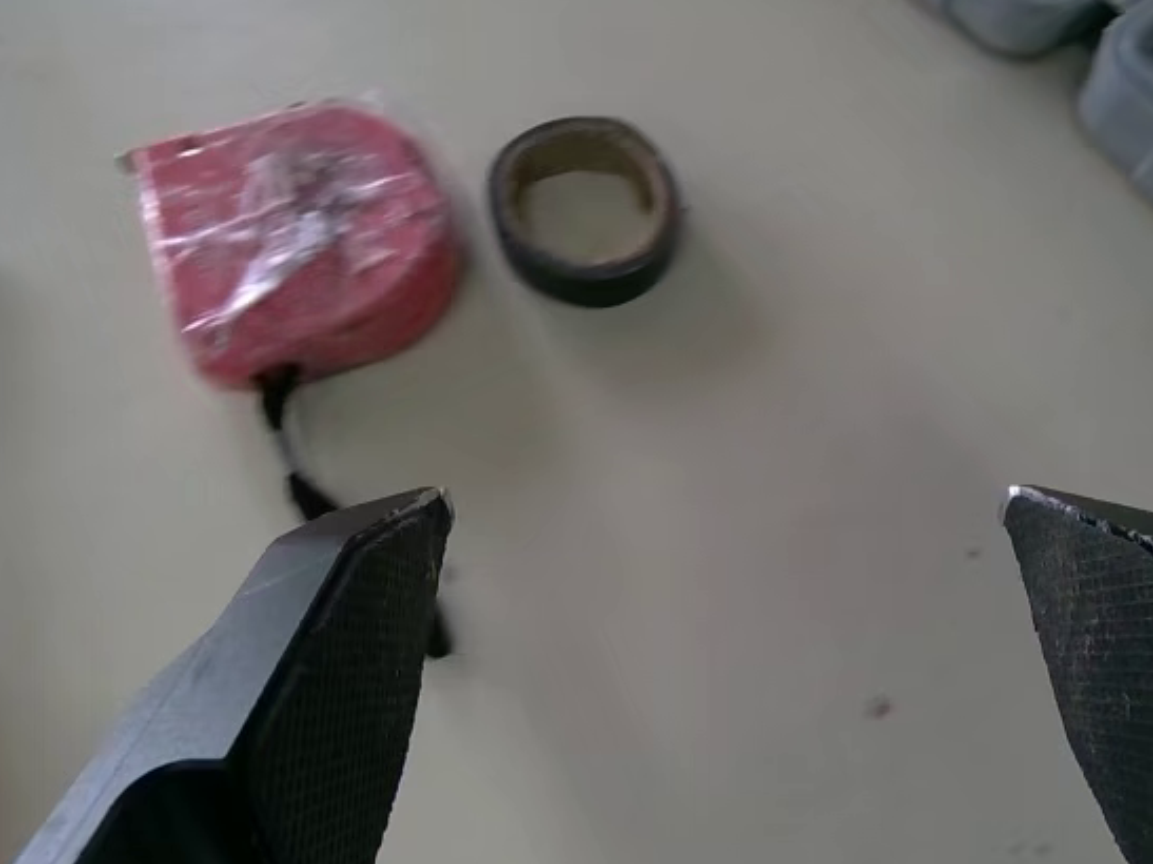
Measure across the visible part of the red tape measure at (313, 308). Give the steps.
Actual size ≈ 5.4 cm
Endpoints: (183, 343), (458, 271)
Size in the image = √((458 − 183)² + (343 − 271)²) = 284 px
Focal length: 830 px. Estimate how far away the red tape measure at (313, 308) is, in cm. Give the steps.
Distance = focal length × actual size ÷ size in the image = 830 × 5.4 ÷ 284 = 15.8 cm
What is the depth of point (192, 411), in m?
0.16
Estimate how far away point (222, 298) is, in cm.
15.6
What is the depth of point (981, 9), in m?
0.20
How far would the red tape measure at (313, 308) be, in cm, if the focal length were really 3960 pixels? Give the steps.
Distance = focal length × actual size ÷ size in the image = 3960 × 5.4 ÷ 284 = 75.3 cm
